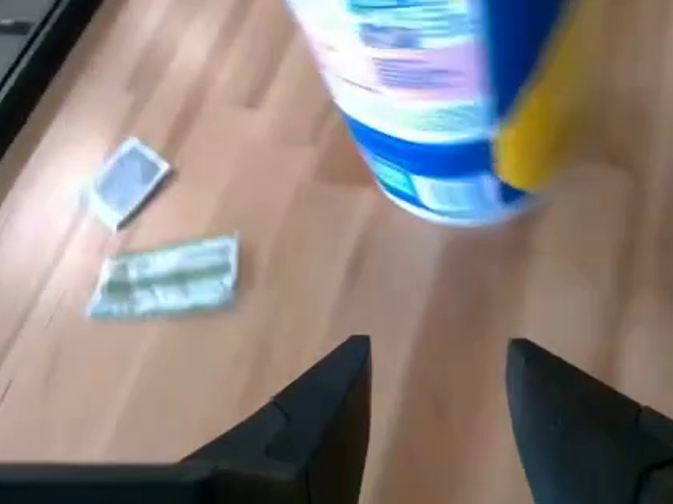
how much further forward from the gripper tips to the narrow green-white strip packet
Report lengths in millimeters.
187

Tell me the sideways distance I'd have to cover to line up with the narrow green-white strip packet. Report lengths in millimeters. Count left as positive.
143

